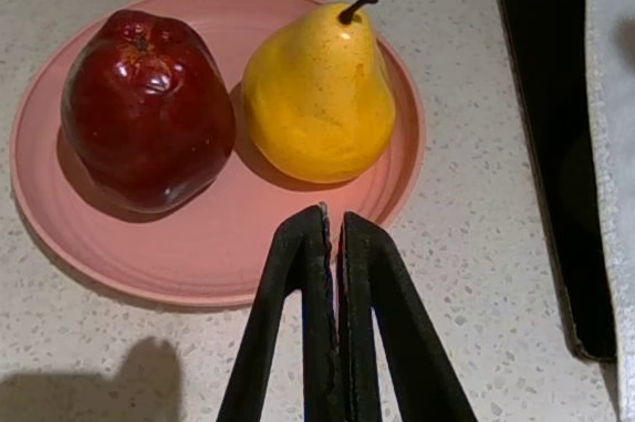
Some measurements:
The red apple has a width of 3 inches.
